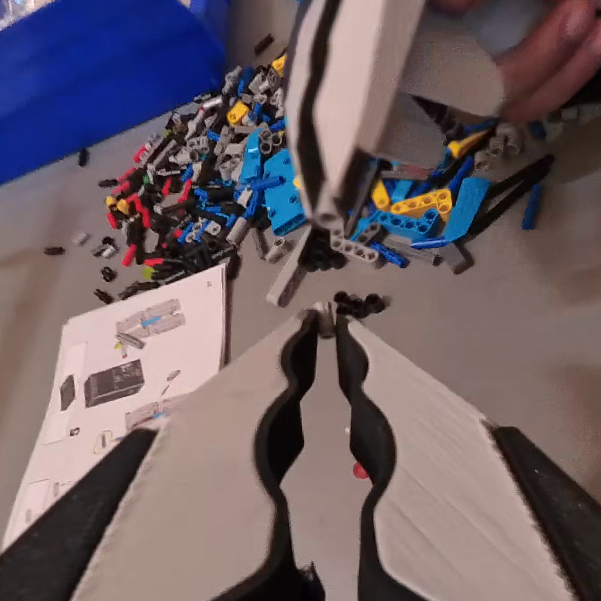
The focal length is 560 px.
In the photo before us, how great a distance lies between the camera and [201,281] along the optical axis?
0.344 m

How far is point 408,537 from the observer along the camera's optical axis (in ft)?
0.232

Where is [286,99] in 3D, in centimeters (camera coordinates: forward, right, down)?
(20.6, -0.4, -6.9)

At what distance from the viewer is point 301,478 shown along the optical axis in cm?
25.1

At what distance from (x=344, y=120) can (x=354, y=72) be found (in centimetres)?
1.3

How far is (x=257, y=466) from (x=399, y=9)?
0.417 feet

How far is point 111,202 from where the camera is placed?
426 mm

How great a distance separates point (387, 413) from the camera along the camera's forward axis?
96mm

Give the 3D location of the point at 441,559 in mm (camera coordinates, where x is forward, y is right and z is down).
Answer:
(67, 18, 34)

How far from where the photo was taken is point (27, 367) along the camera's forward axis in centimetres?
38.6

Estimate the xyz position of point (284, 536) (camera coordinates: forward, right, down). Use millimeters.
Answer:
(72, -2, 32)

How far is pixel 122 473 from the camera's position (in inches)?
3.33

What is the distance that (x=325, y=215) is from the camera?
157 millimetres

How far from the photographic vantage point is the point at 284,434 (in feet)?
0.325
